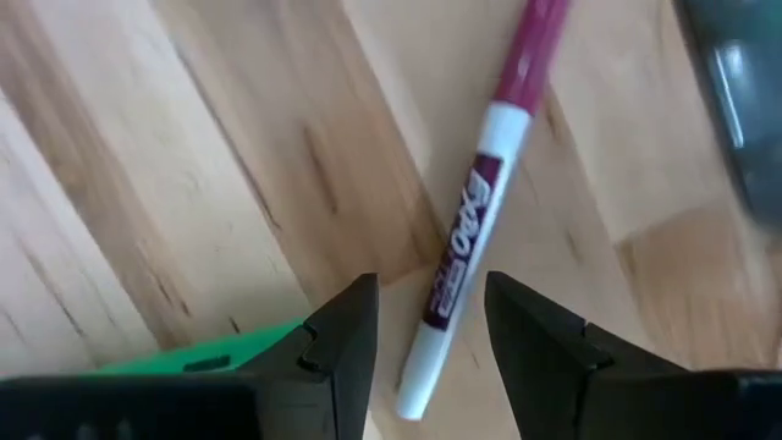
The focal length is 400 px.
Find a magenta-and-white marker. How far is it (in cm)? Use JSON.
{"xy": [522, 83], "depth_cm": 10.4}
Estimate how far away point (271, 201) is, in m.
0.11
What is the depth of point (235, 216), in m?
0.11
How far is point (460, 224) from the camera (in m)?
0.11
